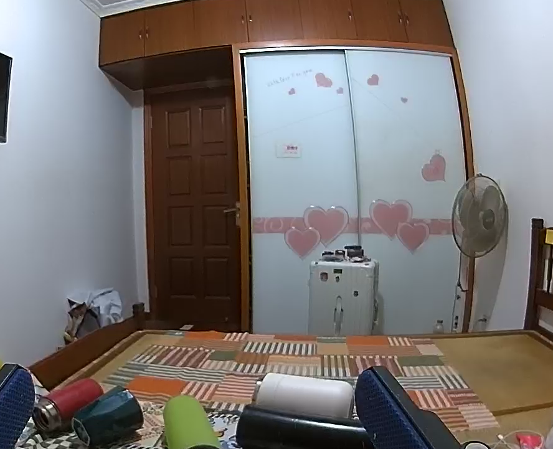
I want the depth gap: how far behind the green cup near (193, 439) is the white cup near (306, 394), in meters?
0.12 meters
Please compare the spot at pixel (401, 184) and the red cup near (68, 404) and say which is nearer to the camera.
the red cup near (68, 404)
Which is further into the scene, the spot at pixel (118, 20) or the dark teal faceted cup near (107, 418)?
the spot at pixel (118, 20)
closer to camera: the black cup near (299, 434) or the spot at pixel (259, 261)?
the black cup near (299, 434)
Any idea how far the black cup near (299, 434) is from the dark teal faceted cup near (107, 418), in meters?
0.26 meters
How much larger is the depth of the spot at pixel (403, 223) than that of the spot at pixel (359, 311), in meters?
0.37 meters
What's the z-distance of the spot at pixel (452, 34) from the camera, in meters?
2.31 meters
